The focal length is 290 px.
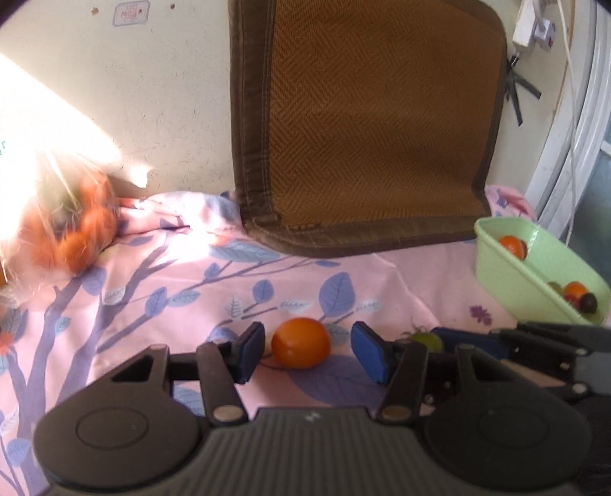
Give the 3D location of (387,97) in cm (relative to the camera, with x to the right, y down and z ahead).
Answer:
(8.2, -18.1, 26.6)

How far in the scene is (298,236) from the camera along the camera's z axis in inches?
10.49

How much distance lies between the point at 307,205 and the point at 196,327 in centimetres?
18.7

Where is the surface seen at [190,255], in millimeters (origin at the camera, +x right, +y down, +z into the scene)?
(-104, -6, 229)

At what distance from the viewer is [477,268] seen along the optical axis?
25.8cm

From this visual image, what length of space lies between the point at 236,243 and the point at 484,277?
246 mm

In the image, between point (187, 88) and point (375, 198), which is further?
point (375, 198)

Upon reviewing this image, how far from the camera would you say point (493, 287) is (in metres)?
0.241

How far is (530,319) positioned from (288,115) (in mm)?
303

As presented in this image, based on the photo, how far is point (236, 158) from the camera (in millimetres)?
265

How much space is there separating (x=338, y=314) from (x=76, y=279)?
0.213 meters

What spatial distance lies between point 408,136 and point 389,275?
18.1 cm

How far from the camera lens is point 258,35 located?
190mm

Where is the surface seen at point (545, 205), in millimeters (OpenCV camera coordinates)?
(557, -135, 497)

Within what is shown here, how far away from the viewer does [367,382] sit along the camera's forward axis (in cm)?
15.5

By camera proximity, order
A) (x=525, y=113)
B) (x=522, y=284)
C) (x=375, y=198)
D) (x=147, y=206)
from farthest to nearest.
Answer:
(x=525, y=113), (x=375, y=198), (x=147, y=206), (x=522, y=284)

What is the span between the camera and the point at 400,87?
0.860ft

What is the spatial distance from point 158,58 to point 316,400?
29.5cm

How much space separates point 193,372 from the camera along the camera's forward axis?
0.092 m

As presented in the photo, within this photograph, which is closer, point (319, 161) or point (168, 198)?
point (168, 198)

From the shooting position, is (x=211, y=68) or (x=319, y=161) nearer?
(x=211, y=68)

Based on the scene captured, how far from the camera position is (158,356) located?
0.275 feet

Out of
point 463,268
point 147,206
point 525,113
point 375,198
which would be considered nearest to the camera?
point 147,206
